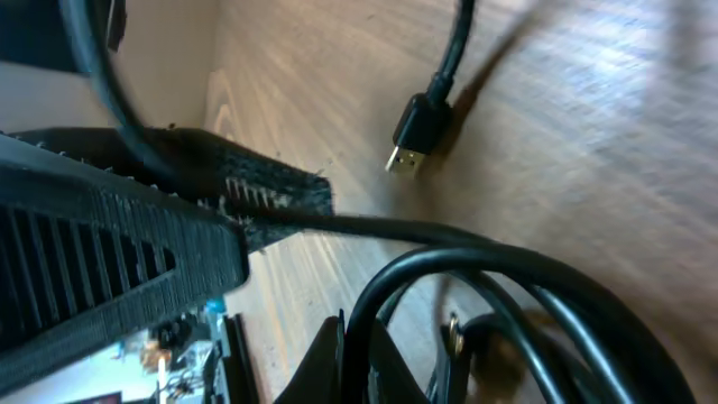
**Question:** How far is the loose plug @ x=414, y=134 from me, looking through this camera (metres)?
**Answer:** 0.130 metres

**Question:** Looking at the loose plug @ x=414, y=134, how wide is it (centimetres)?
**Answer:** 1.6 centimetres

